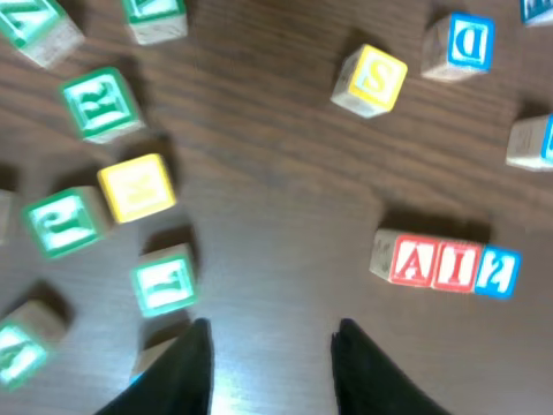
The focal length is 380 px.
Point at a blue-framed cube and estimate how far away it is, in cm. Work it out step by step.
Pixel: (495, 281)
Opposite edges: (493, 296), (503, 249)
Size in pixels = √((503 - 493)² + (296 - 249)²) = 48 px
Actual size ≈ 3.2 cm
Depth = focal length × actual size / size in pixels = 380 × 3.2 / 48 = 25.3 cm
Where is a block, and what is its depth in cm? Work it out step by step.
Pixel: (373, 73)
Opposite edges: (342, 69), (397, 96)
Size in pixels = √((397 - 342)² + (96 - 69)²) = 61 px
Actual size ≈ 3.8 cm
Depth = focal length × actual size / size in pixels = 380 × 3.8 / 61 = 23.7 cm
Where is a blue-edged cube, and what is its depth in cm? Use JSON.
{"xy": [457, 53], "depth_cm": 22.6}
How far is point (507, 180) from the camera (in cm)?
27.3
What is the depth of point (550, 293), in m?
0.288
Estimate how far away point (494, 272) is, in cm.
24.3
